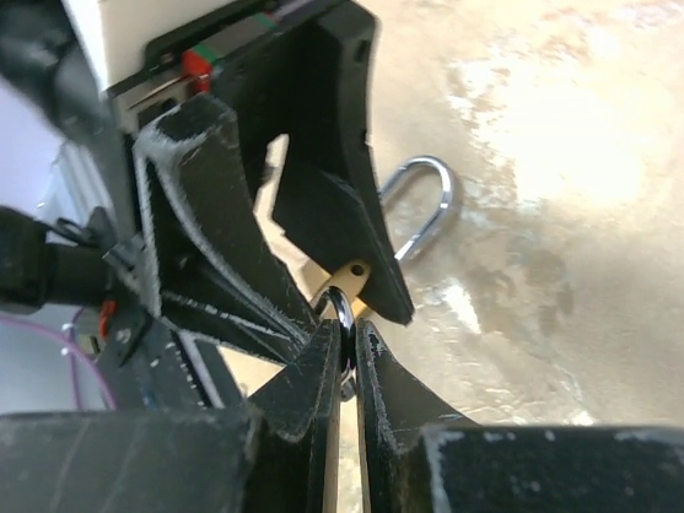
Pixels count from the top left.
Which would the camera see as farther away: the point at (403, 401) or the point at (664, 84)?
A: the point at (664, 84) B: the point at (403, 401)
A
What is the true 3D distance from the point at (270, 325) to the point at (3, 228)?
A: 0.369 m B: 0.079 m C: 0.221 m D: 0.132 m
A
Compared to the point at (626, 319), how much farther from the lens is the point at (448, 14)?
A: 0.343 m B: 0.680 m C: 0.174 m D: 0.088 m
D
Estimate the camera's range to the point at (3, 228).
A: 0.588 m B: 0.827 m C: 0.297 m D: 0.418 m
D
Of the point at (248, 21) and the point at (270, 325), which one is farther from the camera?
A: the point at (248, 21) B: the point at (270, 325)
B
